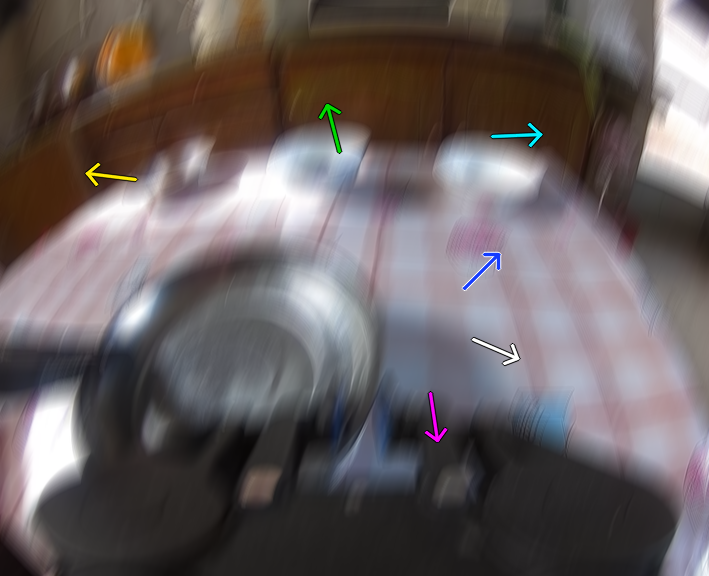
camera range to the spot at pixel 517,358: 233 mm
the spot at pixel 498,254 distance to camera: 333 mm
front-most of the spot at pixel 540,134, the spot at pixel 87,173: the spot at pixel 540,134
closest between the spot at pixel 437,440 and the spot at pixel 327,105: the spot at pixel 437,440
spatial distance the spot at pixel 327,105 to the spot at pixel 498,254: 564 mm
